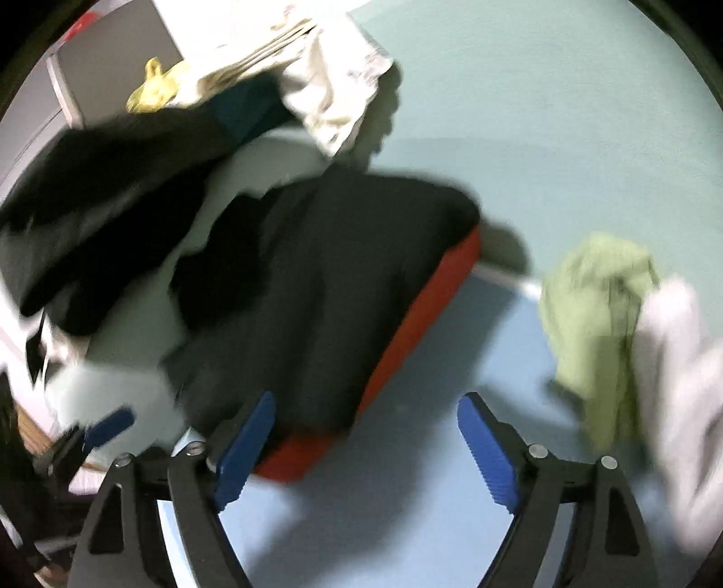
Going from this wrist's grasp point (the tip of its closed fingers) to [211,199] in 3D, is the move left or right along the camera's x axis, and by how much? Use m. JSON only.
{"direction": "left", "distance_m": 0.209}

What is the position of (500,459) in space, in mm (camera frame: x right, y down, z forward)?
(43, 47, 70)

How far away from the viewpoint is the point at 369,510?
203 millimetres

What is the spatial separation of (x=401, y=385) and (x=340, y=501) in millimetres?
133

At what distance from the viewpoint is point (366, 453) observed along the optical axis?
241 millimetres

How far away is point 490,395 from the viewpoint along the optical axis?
230 millimetres

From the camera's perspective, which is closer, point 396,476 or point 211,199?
point 396,476

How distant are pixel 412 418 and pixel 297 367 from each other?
122mm

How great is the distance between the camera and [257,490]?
9.83 inches

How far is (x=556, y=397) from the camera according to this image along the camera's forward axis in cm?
19.8

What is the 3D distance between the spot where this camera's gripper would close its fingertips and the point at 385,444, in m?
0.145

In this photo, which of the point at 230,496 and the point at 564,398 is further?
the point at 564,398

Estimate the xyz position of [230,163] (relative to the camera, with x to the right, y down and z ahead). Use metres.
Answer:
(-0.187, -0.208, 0.327)

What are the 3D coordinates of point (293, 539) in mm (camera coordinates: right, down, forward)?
(-67, 229, 200)

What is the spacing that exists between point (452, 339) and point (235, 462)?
0.254 m

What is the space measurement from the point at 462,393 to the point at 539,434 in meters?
0.086

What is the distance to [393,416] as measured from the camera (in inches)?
10.09

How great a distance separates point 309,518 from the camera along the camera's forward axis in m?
0.213

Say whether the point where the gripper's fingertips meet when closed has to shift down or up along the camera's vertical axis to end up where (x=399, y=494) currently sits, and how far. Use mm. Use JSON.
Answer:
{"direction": "down", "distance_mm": 126}

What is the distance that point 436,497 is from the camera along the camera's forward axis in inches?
7.52

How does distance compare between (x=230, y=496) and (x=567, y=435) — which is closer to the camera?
(x=230, y=496)

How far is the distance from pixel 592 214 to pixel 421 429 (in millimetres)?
266

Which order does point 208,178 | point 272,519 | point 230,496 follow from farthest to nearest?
point 208,178 → point 272,519 → point 230,496

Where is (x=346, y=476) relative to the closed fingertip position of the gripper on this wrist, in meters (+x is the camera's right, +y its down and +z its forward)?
(-0.016, 0.123, 0.103)

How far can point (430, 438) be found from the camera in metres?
0.228

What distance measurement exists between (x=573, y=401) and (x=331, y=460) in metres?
0.239

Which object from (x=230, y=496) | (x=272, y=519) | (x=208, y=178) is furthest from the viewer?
(x=208, y=178)
